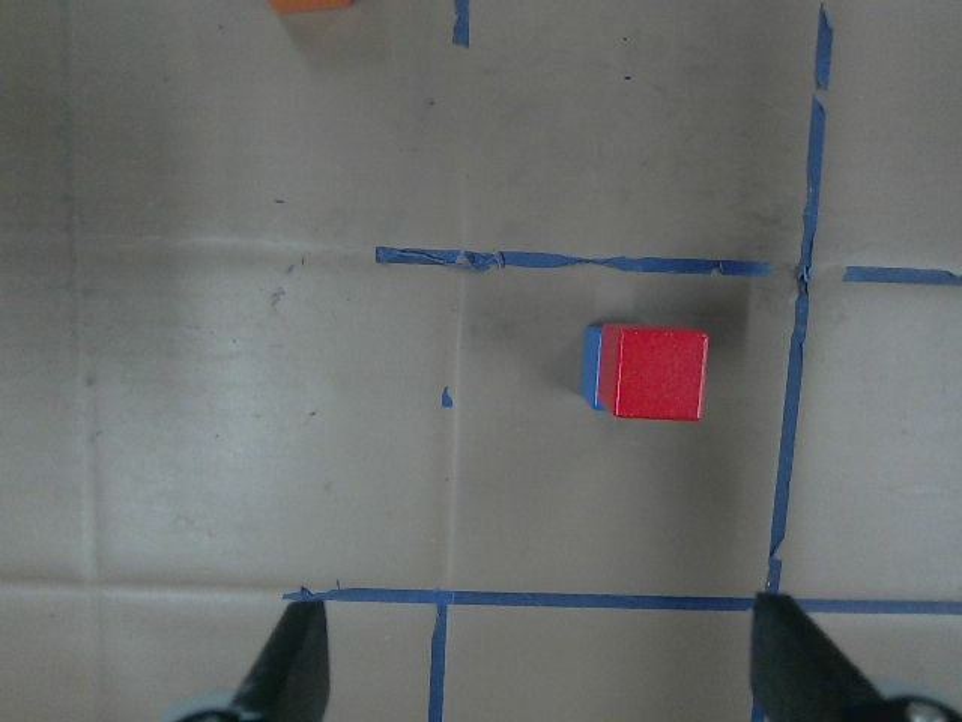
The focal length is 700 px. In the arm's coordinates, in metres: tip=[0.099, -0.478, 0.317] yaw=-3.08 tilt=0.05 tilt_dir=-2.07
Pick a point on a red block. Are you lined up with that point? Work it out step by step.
Red block: pixel (653, 367)
Spot straight below the gripper: (490, 413)
Error right in the image ~ 0.087 m
Error up in the image ~ 0.037 m
Image right, in the arm's axes = (cos(yaw), sin(yaw)) = (cos(-3.08), sin(-3.08)) = (-0.998, -0.062)
Image up, in the arm's axes = (-sin(yaw), cos(yaw)) = (0.062, -0.998)
Move = error right * image right + error up * image up = 0.087 * (-0.998, -0.062) + 0.037 * (0.062, -0.998) = (-0.085, -0.042) m
Target = tip + move = (0.099, -0.478) + (-0.085, -0.042) = (0.014, -0.520) m
Length of the move = sqrt((-0.085)**2 + (-0.042)**2) = 0.095 m
Lined up (within 0.02 m)? 0.095 >= 0.02, so no
